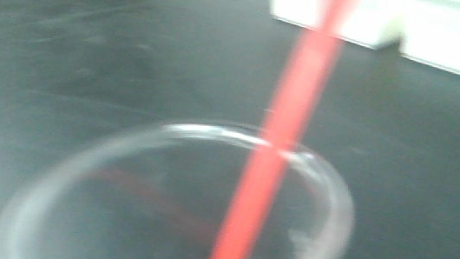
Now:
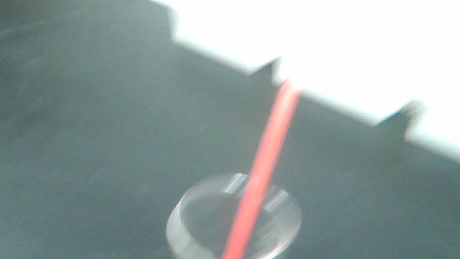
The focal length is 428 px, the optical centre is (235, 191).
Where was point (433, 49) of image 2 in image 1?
out of view
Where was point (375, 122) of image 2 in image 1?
out of view
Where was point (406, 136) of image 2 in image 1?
out of view
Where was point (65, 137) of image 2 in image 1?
[114, 99]
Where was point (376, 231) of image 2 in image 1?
out of view
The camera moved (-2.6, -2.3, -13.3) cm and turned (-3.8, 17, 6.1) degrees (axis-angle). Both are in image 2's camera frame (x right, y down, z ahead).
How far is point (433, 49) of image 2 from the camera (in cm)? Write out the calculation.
In image 1: out of view, so can't triangulate
Depth by eye: about 37.0 cm
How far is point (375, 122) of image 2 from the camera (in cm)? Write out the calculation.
In image 1: out of view, so can't triangulate
Depth by eye: about 45.4 cm
